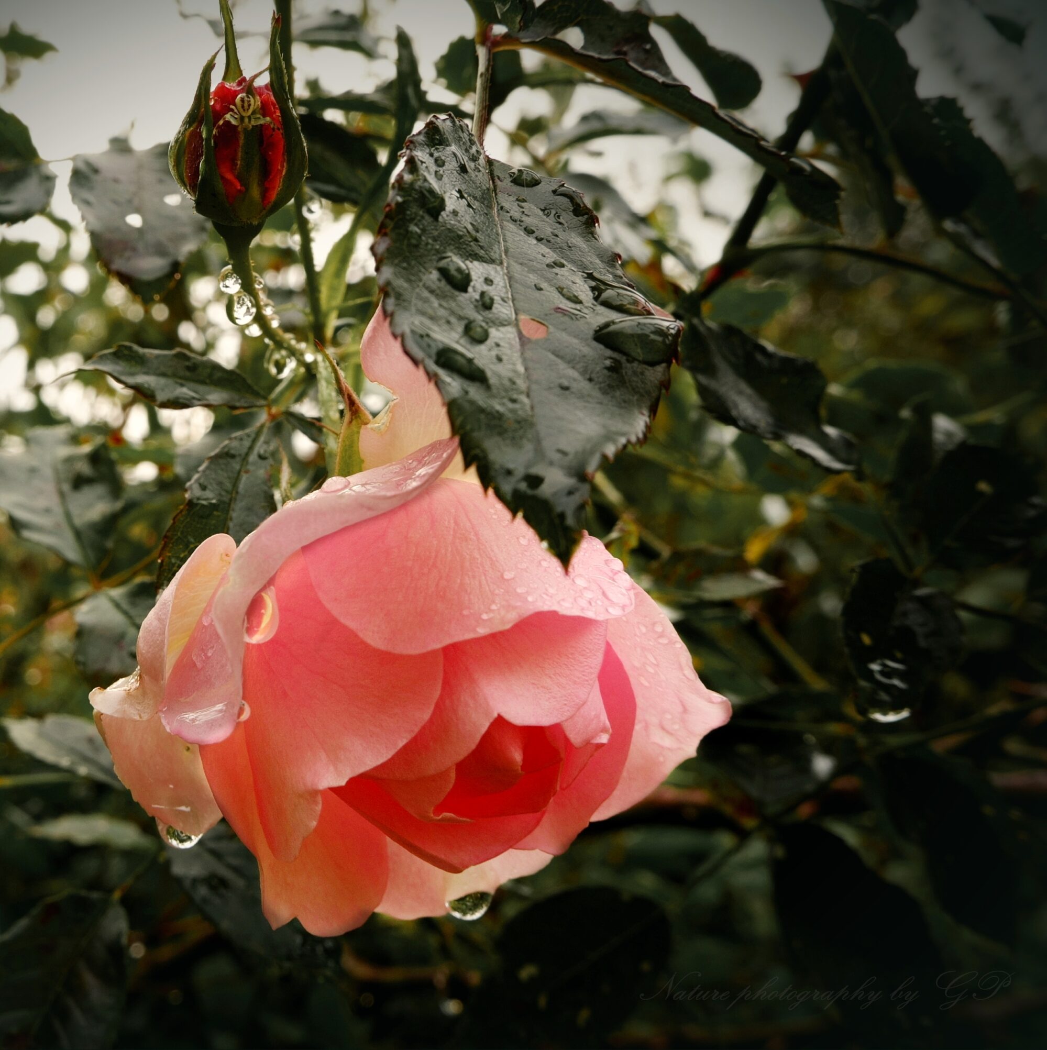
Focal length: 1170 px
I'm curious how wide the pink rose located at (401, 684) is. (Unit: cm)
7.8
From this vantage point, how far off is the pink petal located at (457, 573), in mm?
147
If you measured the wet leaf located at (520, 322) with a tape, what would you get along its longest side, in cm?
5.1
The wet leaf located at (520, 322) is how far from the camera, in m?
0.135
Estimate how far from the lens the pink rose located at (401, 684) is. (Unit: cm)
15.1
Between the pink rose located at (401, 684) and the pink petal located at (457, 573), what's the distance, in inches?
0.7
